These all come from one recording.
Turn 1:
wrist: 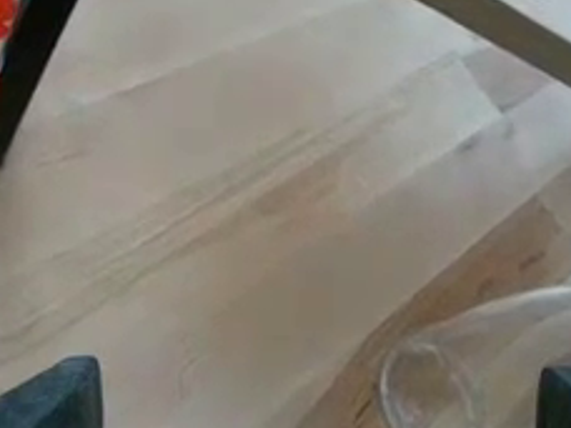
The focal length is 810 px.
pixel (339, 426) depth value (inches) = 12.0
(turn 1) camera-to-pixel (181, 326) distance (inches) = 11.4
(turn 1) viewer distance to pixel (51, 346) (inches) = 10.3
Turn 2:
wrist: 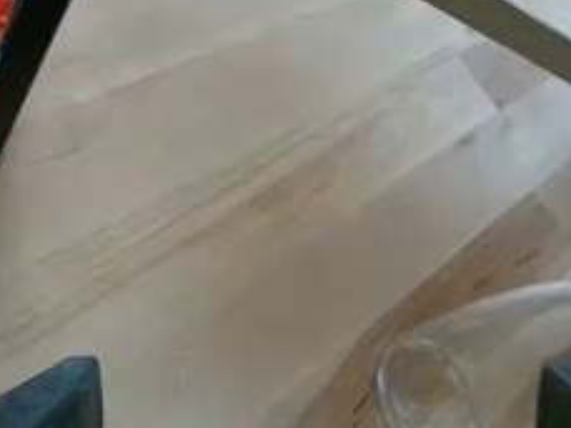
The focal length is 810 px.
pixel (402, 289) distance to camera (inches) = 13.9
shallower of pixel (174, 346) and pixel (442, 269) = pixel (174, 346)
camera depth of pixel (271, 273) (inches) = 12.6
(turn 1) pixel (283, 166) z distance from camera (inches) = 13.8
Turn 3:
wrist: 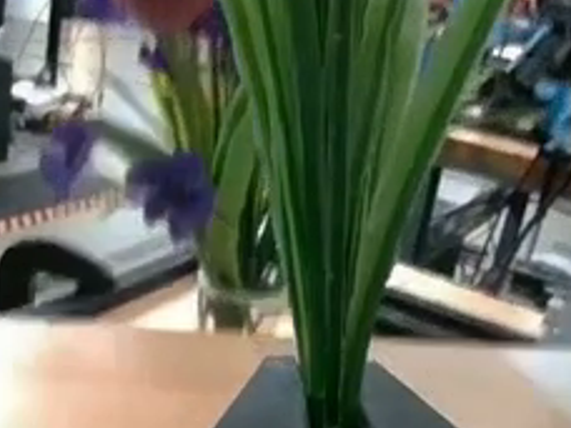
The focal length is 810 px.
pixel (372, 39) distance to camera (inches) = 3.9
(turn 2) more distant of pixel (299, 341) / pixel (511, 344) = pixel (511, 344)
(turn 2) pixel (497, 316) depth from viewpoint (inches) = 14.7
